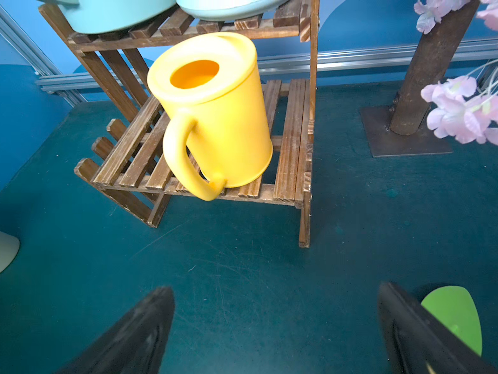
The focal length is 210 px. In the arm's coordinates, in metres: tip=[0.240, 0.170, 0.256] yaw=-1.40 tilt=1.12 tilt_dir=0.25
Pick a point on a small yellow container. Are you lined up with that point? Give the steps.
Small yellow container: pixel (232, 148)
Going straight down, the gripper lands at: (297, 339)
Offset right in the image ≈ -0.043 m
Offset up in the image ≈ 0.130 m
Image right, in the arm's axes = (cos(yaw), sin(yaw)) = (cos(-1.40), sin(-1.40)) = (0.170, -0.985)
Image up, in the arm's axes = (-sin(yaw), cos(yaw)) = (0.985, 0.170)
Move = offset right · image right + offset up · image up = -0.043 · (0.170, -0.985) + 0.130 · (0.985, 0.170) = (0.121, 0.064) m
Goal = tip + move = (0.240, 0.170) + (0.121, 0.064) = (0.361, 0.234) m
Length of the move = √(0.121² + 0.064²) = 0.137 m
Lined up (within 0.02 m)? 0.137 ≥ 0.02, so no
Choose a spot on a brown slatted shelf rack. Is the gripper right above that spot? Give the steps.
Brown slatted shelf rack: pixel (134, 170)
Going straight down, the gripper lands at: (297, 339)
Offset right in the image ≈ -0.201 m
Offset up in the image ≈ 0.171 m
Image right, in the arm's axes = (cos(yaw), sin(yaw)) = (cos(-1.40), sin(-1.40)) = (0.170, -0.985)
Image up, in the arm's axes = (-sin(yaw), cos(yaw)) = (0.985, 0.170)
Move = offset right · image right + offset up · image up = -0.201 · (0.170, -0.985) + 0.171 · (0.985, 0.170) = (0.134, 0.227) m
Goal = tip + move = (0.240, 0.170) + (0.134, 0.227) = (0.374, 0.397) m
Length of the move = √(0.134² + 0.227²) = 0.264 m
Lined up (within 0.02 m)? 0.264 ≥ 0.02, so no
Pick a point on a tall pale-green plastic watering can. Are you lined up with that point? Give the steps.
Tall pale-green plastic watering can: pixel (92, 16)
Going straight down, the gripper lands at: (297, 339)
Offset right in the image ≈ -0.177 m
Offset up in the image ≈ 0.239 m
Image right, in the arm's axes = (cos(yaw), sin(yaw)) = (cos(-1.40), sin(-1.40)) = (0.170, -0.985)
Image up, in the arm's axes = (-sin(yaw), cos(yaw)) = (0.985, 0.170)
Move = offset right · image right + offset up · image up = -0.177 · (0.170, -0.985) + 0.239 · (0.985, 0.170) = (0.205, 0.215) m
Goal = tip + move = (0.240, 0.170) + (0.205, 0.215) = (0.445, 0.385) m
Length of the move = √(0.205² + 0.215²) = 0.297 m
Lined up (within 0.02 m)? 0.297 ≥ 0.02, so no
